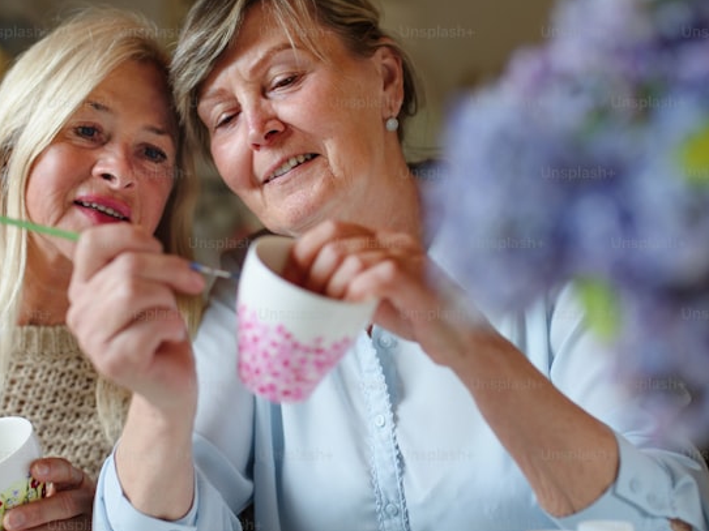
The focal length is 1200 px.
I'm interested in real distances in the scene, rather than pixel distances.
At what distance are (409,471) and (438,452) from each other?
43 millimetres

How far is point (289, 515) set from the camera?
4.97 feet

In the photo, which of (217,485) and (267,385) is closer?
(267,385)

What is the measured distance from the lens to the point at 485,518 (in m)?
1.42

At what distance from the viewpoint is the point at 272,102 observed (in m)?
1.61

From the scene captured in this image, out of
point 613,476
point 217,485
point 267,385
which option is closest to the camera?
point 267,385

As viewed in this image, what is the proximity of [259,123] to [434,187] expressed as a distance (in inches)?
38.8

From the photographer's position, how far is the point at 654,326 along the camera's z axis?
0.56 metres

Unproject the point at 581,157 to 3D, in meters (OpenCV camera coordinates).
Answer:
(0.11, -0.05, 0.58)

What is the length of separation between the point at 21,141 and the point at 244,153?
33 centimetres

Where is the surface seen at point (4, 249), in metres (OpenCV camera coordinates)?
(-0.51, -0.02, 1.72)

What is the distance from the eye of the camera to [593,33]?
59cm

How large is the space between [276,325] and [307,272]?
0.27ft

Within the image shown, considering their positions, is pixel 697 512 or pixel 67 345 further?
pixel 67 345

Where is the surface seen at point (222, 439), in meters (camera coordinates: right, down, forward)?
(-0.17, 0.22, 1.49)

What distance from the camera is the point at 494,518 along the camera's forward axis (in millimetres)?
1419

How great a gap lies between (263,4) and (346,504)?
68 cm

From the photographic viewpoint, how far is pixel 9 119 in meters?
1.71

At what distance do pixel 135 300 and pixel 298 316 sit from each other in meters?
0.21

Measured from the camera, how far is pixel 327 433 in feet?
5.00

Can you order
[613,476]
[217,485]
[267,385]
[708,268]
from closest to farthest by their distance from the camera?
[708,268], [267,385], [613,476], [217,485]

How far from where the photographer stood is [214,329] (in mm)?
1603

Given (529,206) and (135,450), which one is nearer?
(529,206)
